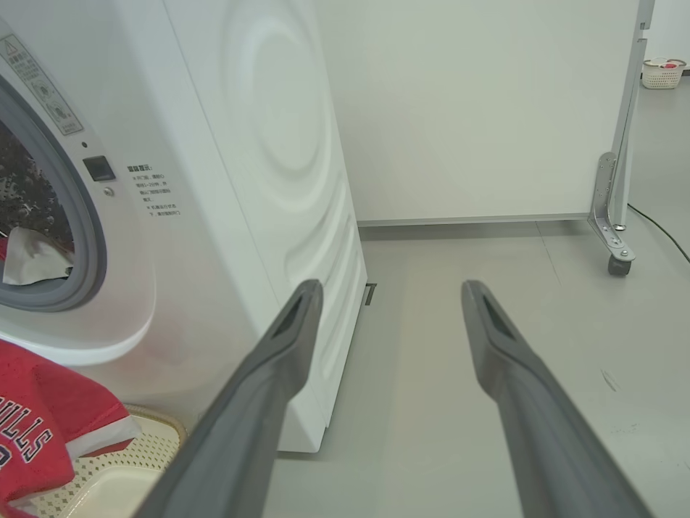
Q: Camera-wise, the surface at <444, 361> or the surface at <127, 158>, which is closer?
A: surface at <127, 158>
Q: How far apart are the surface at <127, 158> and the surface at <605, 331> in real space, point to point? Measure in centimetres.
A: 83.6
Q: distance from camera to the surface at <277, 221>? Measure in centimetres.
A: 46.2
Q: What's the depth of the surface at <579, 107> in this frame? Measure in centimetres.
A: 79.4
